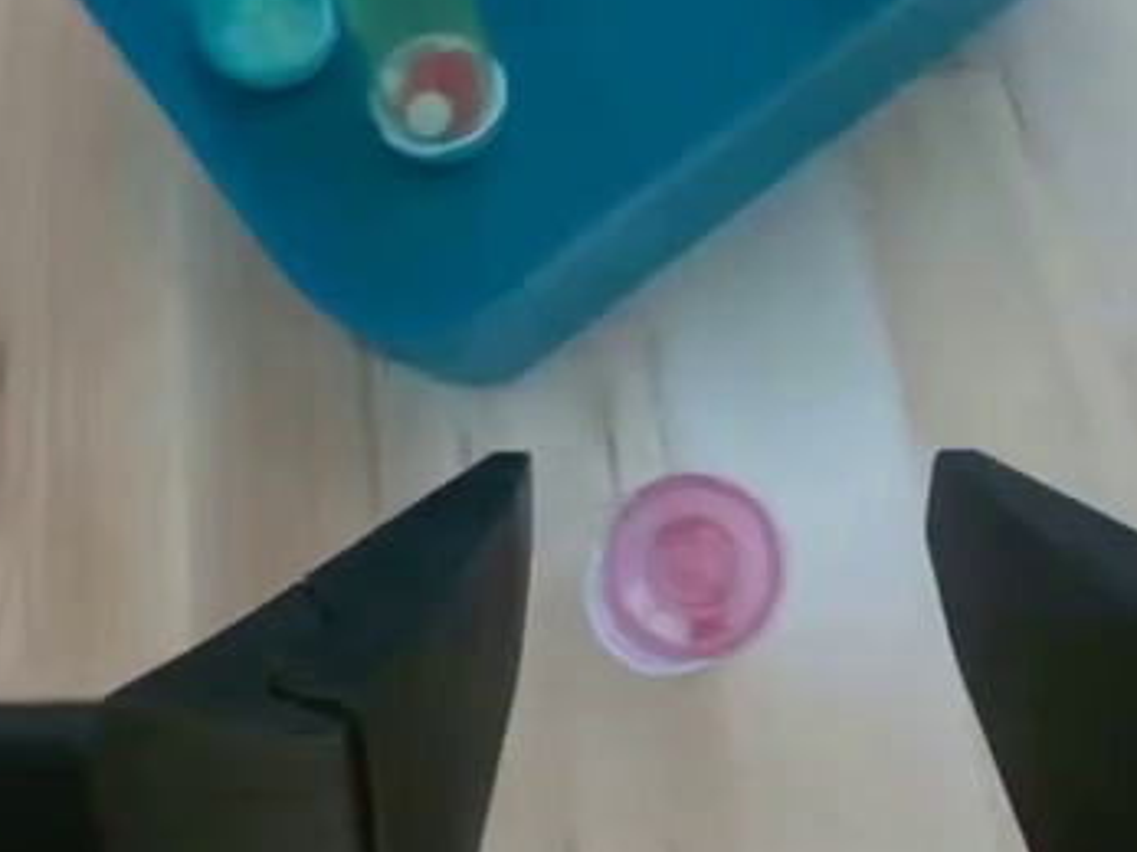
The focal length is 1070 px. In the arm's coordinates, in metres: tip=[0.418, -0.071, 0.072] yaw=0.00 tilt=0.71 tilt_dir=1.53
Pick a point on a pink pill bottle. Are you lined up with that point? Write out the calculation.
Pink pill bottle: at (689, 571)
Going straight down, the gripper lands at: (712, 520)
Error right in the image ~ -0.003 m
Error up in the image ~ -0.006 m
Image right, in the arm's axes = (cos(yaw), sin(yaw)) = (cos(0.00), sin(0.00)) = (1.000, 0.000)
Image up, in the arm's axes = (-sin(yaw), cos(yaw)) = (0.000, 1.000)
Move = error right * image right + error up * image up = -0.003 * (1.000, 0.000) + (-0.006) * (0.000, 1.000) = (-0.003, -0.006) m
Target = tip + move = (0.418, -0.071) + (-0.003, -0.006) = (0.415, -0.077) m
Length of the move = sqrt((-0.003)**2 + (-0.006)**2) = 0.007 m
Lined up (within 0.02 m)? 0.007 < 0.02, so yes
